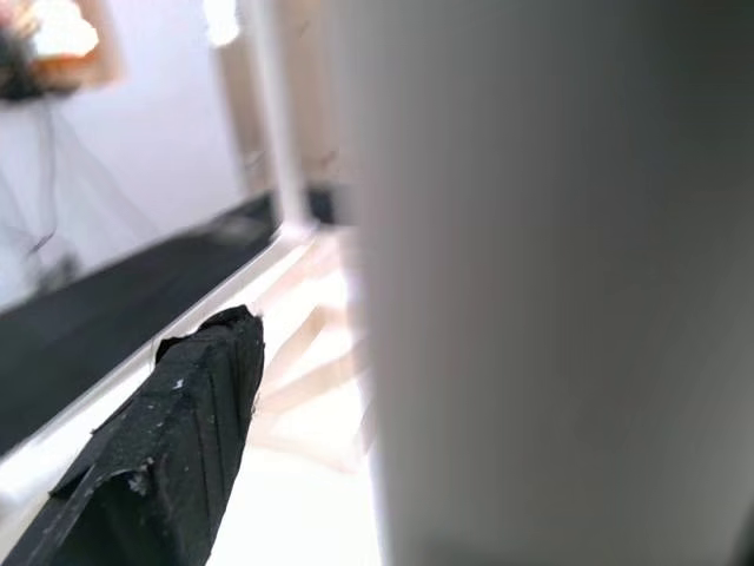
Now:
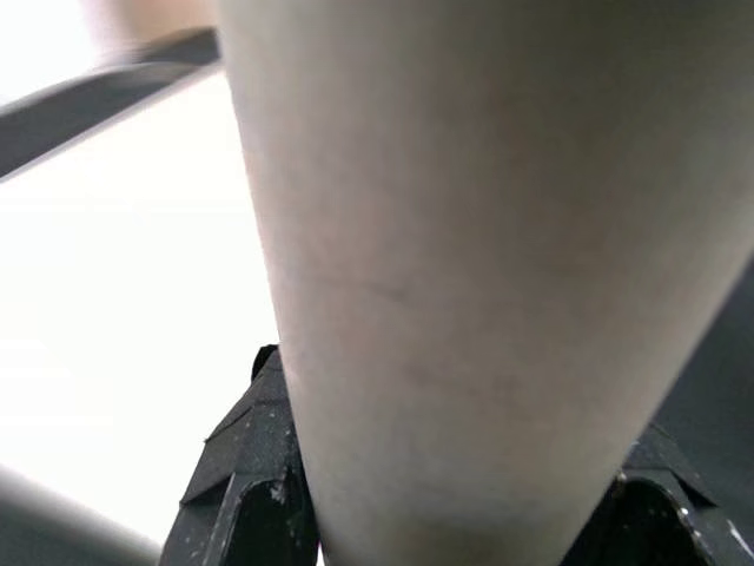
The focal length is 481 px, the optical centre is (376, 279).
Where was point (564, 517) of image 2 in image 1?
out of view
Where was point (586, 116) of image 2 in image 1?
out of view
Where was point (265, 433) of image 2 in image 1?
on the gripper
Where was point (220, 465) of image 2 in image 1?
on the gripper
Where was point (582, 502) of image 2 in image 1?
out of view
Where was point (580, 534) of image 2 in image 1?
out of view
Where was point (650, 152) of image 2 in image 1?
out of view
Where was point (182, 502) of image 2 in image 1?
on the gripper
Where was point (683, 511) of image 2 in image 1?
out of view
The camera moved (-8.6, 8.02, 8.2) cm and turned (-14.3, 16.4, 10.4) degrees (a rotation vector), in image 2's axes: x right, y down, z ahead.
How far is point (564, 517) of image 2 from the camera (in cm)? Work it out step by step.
Same point in image 1: out of view, so can't triangulate
Estimated depth ≈ 5.6 cm
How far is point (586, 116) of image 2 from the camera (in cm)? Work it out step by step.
Same point in image 1: out of view, so can't triangulate
Estimated depth ≈ 4.0 cm
